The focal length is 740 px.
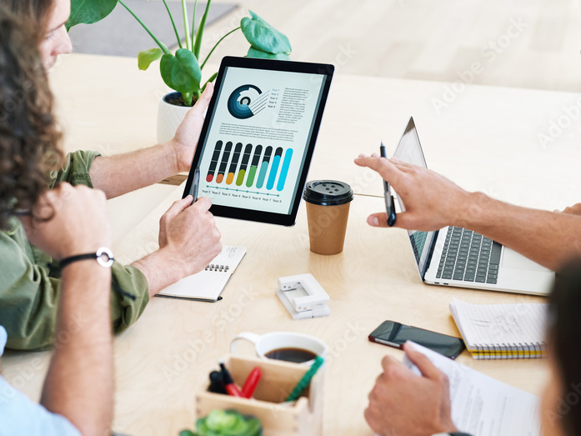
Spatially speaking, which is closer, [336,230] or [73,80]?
[336,230]

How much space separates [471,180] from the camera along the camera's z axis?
1.90 m

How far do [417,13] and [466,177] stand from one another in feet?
14.1

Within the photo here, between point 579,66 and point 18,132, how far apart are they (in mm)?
4518

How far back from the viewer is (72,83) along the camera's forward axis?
8.72ft

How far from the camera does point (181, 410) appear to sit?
1.05 m

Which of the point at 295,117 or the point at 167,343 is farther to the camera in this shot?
the point at 295,117

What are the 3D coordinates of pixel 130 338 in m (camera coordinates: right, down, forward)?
(-0.26, 0.20, 1.22)

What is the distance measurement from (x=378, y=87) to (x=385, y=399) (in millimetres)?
1807

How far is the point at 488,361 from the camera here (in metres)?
1.17

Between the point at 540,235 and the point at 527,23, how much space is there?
15.5 feet

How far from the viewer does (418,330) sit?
1239 mm

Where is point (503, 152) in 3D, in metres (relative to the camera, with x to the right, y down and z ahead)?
(0.58, -0.18, 2.09)

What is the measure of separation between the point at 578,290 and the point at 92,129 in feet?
6.40

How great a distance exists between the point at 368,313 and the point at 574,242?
38cm

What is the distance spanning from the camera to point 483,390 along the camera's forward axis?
1.06 meters

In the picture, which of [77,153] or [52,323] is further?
[77,153]

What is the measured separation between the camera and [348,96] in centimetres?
255

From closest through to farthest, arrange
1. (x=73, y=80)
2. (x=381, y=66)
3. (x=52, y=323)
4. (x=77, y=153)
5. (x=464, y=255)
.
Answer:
(x=52, y=323) < (x=464, y=255) < (x=77, y=153) < (x=73, y=80) < (x=381, y=66)

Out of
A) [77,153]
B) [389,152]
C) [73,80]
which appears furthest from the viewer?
[73,80]

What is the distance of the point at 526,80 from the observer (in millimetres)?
4482

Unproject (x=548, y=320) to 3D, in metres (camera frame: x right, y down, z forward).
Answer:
(0.20, 0.08, 0.59)

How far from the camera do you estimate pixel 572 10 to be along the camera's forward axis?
19.6 feet
